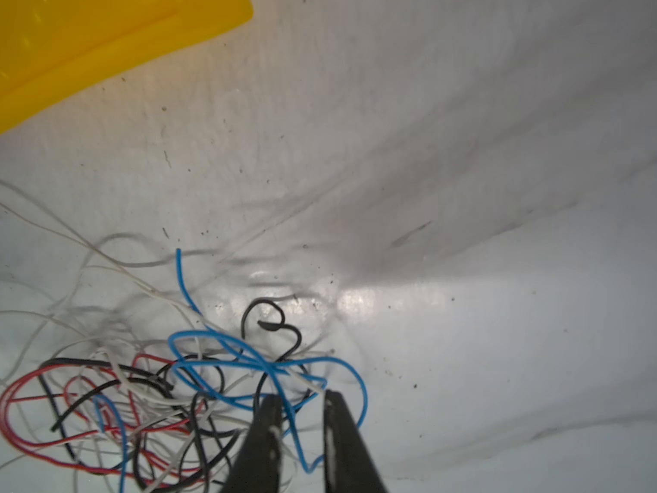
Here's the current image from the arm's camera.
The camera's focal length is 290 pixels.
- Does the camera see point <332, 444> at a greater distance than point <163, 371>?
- no
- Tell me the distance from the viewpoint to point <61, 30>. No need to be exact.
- Its depth is about 3 inches.
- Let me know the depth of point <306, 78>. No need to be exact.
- Point <306, 78> sits about 4 inches away.
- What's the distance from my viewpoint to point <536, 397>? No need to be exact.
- 5 inches, roughly.
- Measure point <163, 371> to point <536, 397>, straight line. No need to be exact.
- I get 7 inches.
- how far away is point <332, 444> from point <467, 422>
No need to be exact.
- The distance is about 4 inches.
